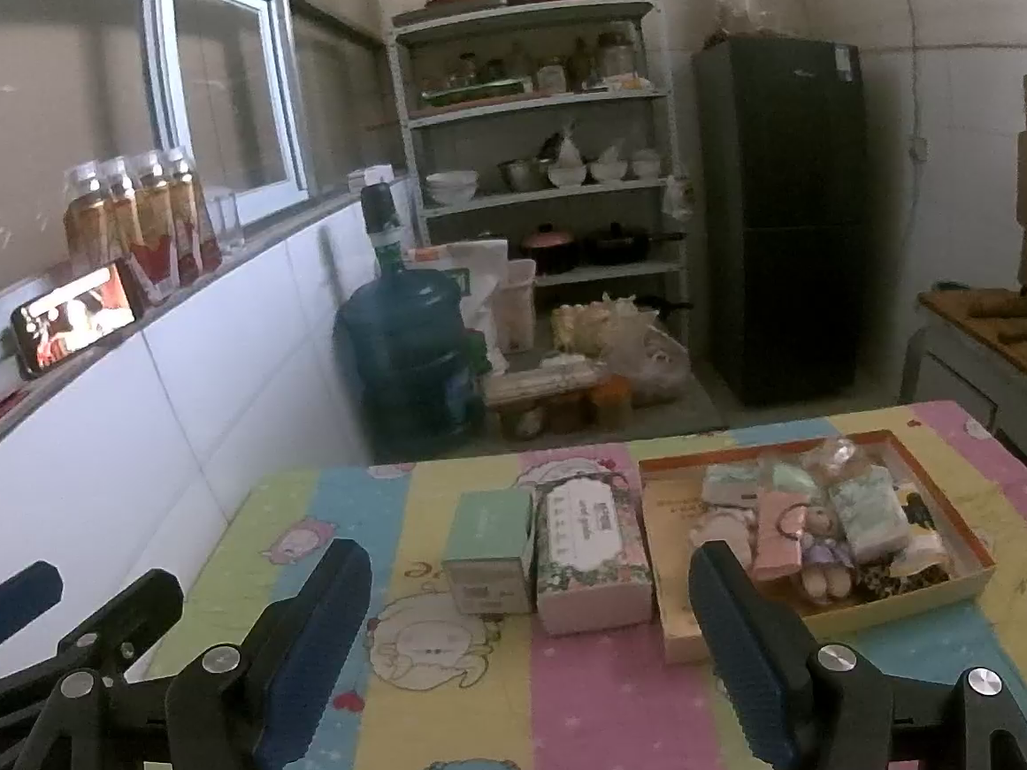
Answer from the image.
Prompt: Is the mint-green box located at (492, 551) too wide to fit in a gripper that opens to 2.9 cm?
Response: yes

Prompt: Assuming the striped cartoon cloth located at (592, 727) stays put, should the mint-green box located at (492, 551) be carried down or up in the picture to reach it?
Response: down

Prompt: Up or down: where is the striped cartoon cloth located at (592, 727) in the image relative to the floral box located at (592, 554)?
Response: down

